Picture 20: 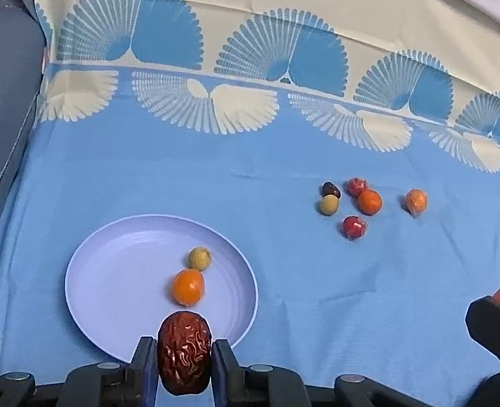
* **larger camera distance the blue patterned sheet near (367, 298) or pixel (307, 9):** pixel (307, 9)
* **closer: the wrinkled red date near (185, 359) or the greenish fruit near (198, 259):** wrinkled red date
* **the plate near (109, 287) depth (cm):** 41.8
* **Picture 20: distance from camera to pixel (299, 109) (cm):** 80.8
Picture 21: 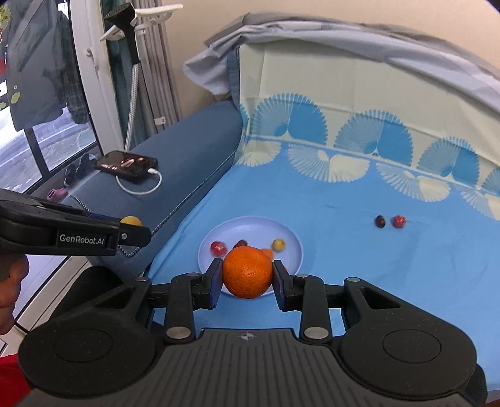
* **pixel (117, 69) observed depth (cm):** 79.3
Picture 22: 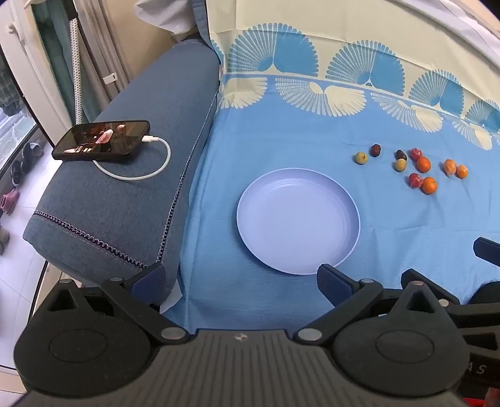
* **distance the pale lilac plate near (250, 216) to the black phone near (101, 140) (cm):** 26.2
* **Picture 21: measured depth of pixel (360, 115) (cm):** 64.6
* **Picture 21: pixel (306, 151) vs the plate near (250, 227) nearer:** plate near (250, 227)
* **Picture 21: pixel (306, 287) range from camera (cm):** 9.1
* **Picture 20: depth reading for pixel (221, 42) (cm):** 75.4
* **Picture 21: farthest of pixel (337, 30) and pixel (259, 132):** pixel (259, 132)
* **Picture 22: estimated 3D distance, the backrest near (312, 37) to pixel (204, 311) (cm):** 71.5
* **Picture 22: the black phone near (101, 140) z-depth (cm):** 27.9
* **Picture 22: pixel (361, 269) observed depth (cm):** 31.7
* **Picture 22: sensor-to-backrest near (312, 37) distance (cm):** 51.2
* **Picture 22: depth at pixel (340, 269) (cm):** 32.4
